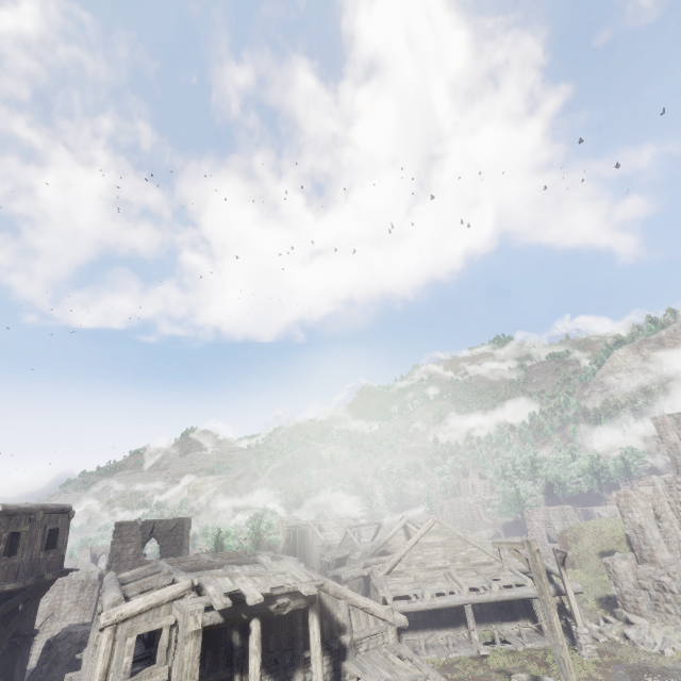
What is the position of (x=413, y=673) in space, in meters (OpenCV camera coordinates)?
(2.94, 13.42, 13.74)

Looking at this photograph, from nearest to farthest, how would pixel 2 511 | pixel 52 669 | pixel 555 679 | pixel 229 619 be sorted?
pixel 229 619
pixel 2 511
pixel 555 679
pixel 52 669

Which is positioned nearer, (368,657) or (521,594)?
(368,657)

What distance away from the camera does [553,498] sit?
3012 inches

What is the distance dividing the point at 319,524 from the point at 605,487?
67266mm

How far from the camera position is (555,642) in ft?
31.5

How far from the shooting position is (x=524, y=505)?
6159cm

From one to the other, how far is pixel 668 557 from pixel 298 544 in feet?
145

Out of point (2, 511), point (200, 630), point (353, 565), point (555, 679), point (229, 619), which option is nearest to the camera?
point (200, 630)

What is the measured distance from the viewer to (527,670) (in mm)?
16344

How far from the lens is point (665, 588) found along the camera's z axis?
1883cm

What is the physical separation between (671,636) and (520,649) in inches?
296

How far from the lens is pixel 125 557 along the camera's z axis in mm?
26906

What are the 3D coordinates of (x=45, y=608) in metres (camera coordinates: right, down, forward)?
(-31.87, 28.88, 36.75)

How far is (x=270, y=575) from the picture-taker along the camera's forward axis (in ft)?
42.5

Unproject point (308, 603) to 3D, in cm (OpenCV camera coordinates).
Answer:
(-120, 975, 1261)

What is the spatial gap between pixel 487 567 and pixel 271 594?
1705cm

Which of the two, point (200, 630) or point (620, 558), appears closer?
point (200, 630)

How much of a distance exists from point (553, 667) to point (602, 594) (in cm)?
1248

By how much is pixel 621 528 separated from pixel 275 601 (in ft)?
107

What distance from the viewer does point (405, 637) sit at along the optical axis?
20.2m

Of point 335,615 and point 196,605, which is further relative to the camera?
point 335,615

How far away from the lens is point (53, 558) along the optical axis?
16.7 m
